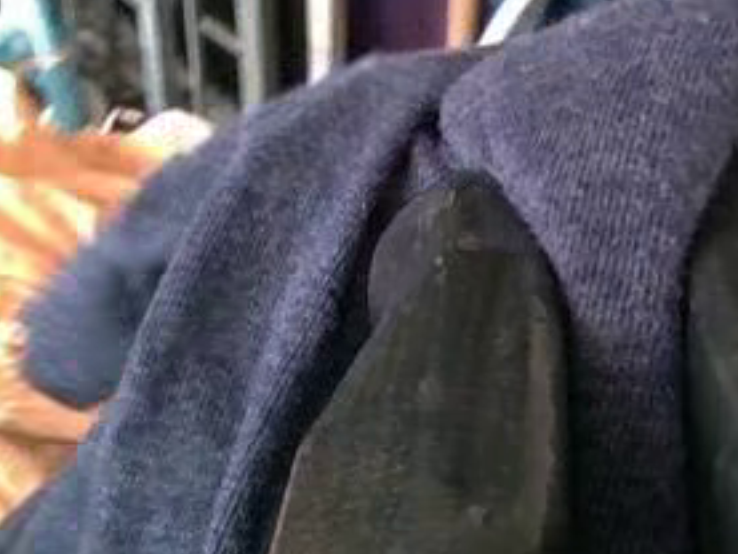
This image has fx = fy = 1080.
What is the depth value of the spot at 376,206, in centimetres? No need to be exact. 10
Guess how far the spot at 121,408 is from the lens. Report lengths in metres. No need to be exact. 0.11
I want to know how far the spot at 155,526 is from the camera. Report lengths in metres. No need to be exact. 0.10
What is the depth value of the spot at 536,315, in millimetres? 70
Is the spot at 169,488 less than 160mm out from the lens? Yep.
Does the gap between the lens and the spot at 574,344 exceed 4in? Nope.
